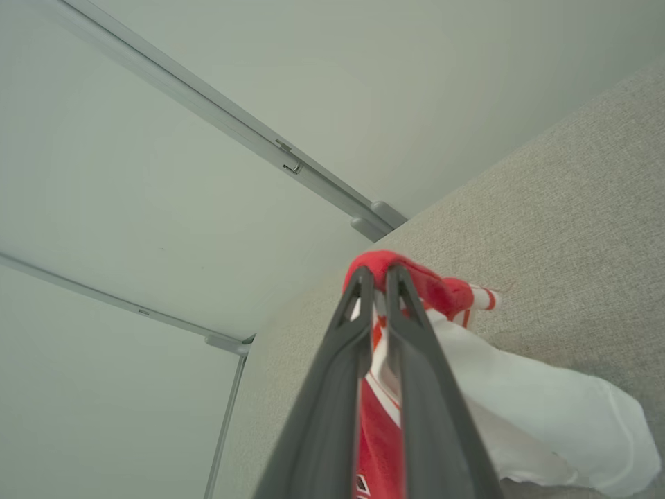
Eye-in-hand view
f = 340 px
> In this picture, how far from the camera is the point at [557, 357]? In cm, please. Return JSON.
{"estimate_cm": 20.0}
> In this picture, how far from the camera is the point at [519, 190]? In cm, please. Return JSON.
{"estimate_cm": 28.5}
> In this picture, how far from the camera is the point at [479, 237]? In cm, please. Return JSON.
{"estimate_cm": 29.4}
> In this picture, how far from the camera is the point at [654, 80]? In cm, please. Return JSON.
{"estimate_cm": 23.3}
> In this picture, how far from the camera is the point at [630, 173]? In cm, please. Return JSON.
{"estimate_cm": 21.7}
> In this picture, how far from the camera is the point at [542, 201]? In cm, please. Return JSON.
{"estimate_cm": 26.2}
